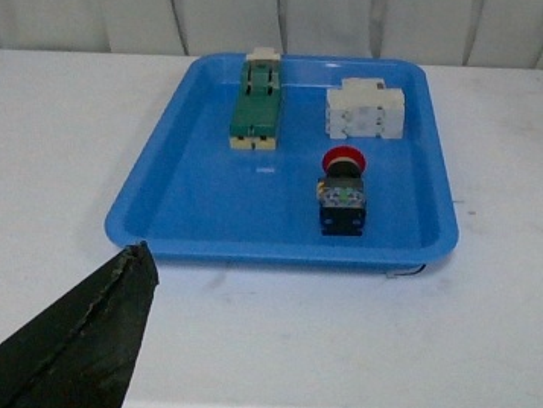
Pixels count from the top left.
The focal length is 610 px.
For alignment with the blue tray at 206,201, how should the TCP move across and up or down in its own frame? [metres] left: 0.121 metres, down: 0.253 metres
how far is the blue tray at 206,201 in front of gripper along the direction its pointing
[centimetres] roughly 34.5 centimetres
